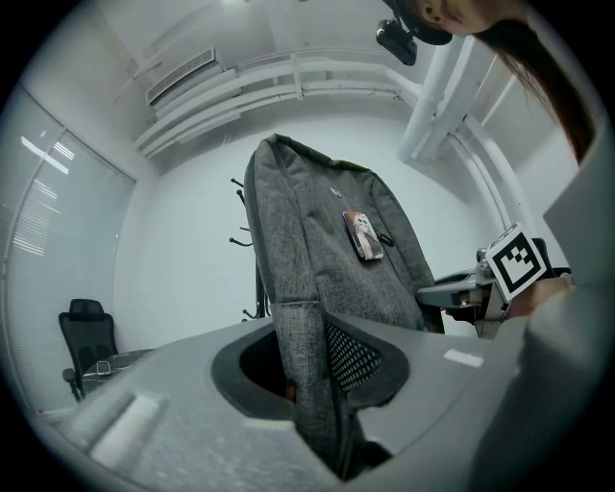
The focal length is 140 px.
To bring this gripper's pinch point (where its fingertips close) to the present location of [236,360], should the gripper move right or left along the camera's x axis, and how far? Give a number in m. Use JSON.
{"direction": "left", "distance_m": 0.038}

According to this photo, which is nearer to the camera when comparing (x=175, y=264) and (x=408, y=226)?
(x=408, y=226)

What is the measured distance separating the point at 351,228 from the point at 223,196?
1.287 m

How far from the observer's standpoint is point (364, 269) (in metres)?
0.147

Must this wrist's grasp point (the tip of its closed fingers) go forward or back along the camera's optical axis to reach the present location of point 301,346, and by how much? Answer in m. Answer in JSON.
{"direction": "back", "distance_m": 0.038}

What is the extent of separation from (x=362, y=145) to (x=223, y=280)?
1584 millimetres

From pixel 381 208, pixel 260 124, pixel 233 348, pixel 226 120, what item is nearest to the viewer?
pixel 233 348

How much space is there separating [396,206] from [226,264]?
1025 millimetres

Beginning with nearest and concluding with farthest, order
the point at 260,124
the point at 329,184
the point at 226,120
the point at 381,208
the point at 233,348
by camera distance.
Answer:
the point at 233,348
the point at 329,184
the point at 381,208
the point at 226,120
the point at 260,124

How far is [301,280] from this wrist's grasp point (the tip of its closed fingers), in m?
0.039

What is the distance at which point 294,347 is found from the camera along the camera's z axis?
2.80 inches

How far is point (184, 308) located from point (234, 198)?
0.969m

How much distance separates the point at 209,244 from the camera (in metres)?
0.992

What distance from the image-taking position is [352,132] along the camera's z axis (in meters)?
1.188

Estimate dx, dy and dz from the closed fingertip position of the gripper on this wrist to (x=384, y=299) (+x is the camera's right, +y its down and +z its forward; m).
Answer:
(0.075, 0.007, 0.030)

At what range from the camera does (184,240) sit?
3.411ft

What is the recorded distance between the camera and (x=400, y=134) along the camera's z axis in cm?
114.1

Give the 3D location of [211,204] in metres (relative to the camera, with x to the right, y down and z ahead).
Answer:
(-0.834, -0.346, 1.108)

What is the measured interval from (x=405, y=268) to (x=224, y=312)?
102.9 cm

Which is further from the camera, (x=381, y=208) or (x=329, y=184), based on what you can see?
(x=381, y=208)

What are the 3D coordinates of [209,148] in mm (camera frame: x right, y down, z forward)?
(-1222, -1186, 1400)

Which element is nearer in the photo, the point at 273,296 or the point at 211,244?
the point at 273,296

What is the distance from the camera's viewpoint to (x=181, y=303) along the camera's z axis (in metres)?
0.880

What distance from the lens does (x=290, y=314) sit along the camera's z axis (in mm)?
78

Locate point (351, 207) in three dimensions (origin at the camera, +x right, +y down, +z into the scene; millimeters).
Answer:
(63, -54, 202)

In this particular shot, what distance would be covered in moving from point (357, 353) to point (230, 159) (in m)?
1.722

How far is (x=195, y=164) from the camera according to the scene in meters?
1.343
